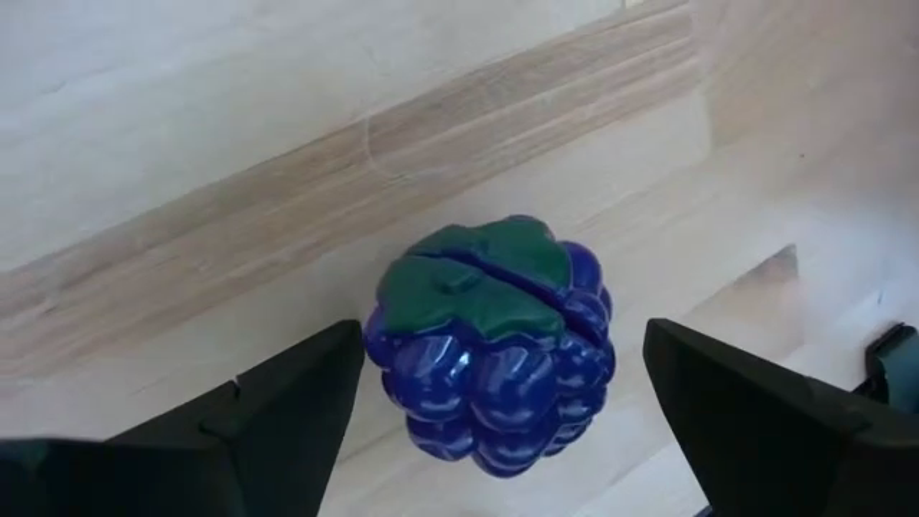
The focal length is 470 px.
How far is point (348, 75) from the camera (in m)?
0.10
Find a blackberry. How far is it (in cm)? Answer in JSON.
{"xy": [488, 359], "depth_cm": 8.1}
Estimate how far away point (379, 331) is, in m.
0.09
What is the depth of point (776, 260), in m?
0.16
